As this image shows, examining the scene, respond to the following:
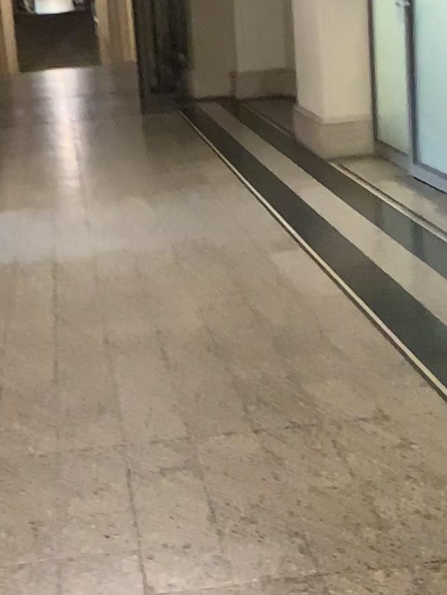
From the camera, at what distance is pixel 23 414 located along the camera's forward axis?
3.61m

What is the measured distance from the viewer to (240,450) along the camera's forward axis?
10.7ft

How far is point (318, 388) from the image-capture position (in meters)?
3.69

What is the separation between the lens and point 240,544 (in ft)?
9.08

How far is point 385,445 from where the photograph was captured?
3.25 m

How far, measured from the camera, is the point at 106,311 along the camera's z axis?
4.59 metres

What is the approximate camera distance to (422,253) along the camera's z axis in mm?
5017

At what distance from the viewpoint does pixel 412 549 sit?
107 inches

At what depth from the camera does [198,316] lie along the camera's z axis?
4.46 metres
